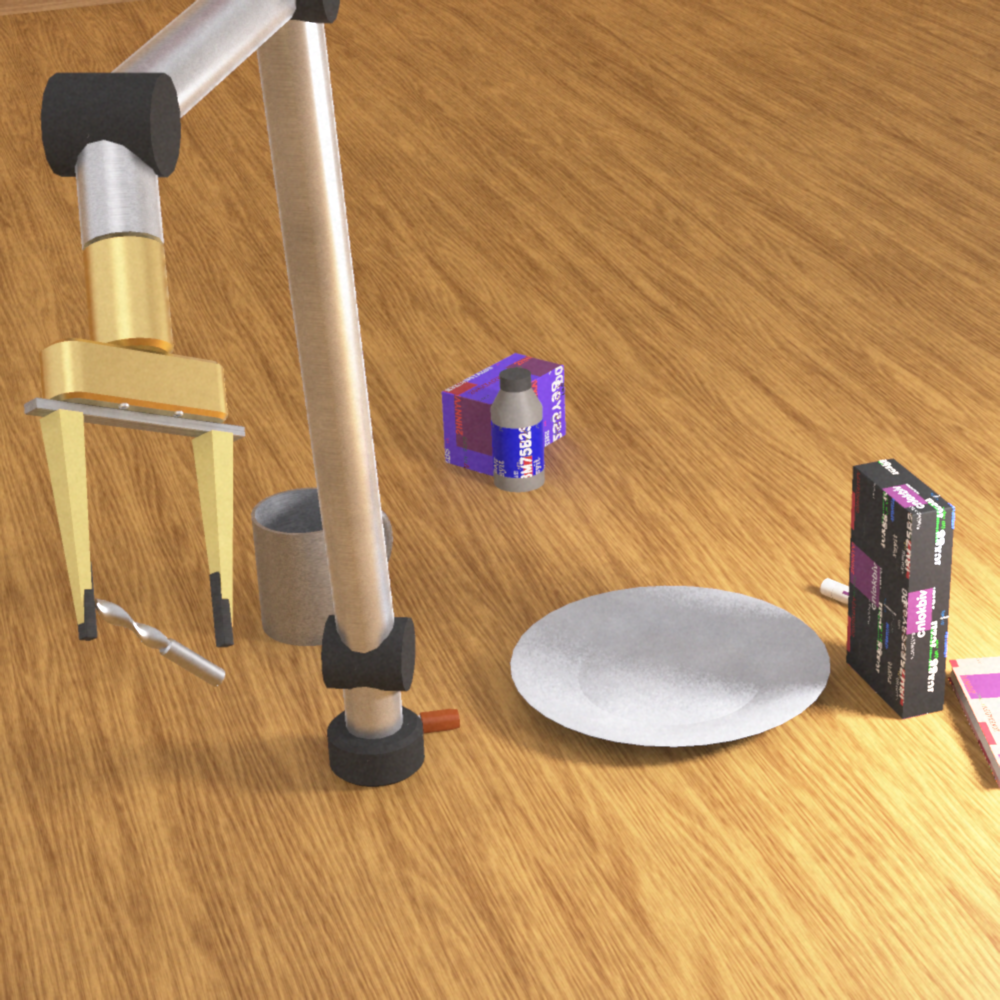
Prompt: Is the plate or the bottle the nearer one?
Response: The plate

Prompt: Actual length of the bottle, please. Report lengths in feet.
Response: 0.4 ft

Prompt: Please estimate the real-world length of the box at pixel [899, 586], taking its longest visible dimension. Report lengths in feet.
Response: 0.6 ft

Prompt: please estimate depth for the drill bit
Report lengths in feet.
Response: 3.6 ft

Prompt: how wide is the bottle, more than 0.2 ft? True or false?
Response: False

